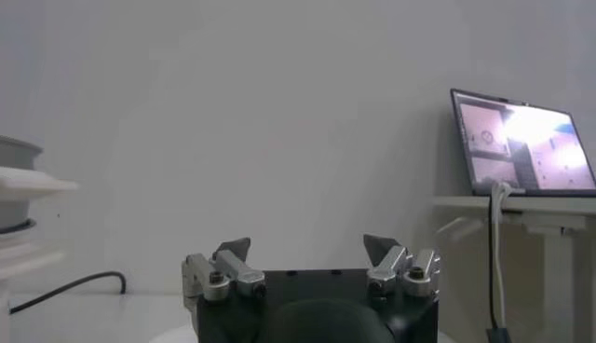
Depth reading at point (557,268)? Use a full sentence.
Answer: The distance from the camera to point (557,268) comes out to 53.2 cm.
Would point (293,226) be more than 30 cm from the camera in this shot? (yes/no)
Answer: yes
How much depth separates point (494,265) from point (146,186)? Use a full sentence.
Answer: Point (146,186) sits deeper in the scene than point (494,265), by 9.7 cm.
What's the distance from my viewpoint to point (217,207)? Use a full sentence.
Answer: Judging by eye, point (217,207) is 59.9 cm from the camera.
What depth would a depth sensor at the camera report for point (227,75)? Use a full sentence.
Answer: Measured from the camera, point (227,75) is 62.1 cm away.
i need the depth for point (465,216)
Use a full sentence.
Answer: The distance between the lens and point (465,216) is 62.4 cm.
